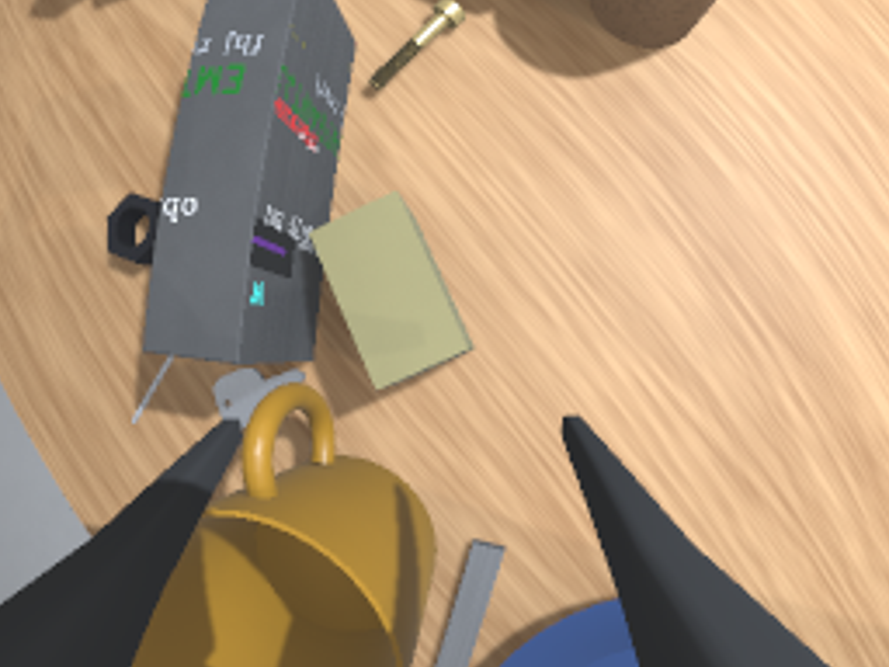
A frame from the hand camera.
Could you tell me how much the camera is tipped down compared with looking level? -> 84 degrees
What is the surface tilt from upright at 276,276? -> 0 degrees
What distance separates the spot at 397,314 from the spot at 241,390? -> 10 cm
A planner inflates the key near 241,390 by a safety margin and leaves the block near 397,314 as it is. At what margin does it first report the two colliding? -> 4 cm
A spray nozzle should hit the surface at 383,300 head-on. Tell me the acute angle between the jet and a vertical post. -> 0 degrees
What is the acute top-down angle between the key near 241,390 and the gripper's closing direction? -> 18 degrees
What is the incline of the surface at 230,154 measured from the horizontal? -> 0 degrees
